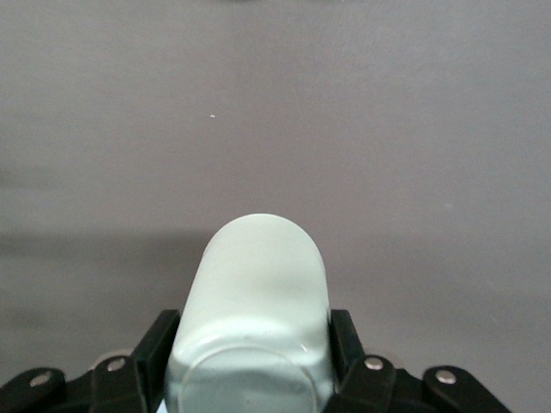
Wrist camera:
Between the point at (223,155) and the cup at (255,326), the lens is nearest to the cup at (255,326).
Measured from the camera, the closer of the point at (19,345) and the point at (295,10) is the point at (295,10).
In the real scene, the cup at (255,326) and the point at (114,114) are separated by 0.28m, point to point.
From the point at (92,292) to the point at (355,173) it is 0.28m.
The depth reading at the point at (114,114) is 0.33m.
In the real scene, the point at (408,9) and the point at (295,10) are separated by 0.09m, point to point.
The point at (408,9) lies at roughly 0.31m from the camera.
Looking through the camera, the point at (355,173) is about 0.34m away.
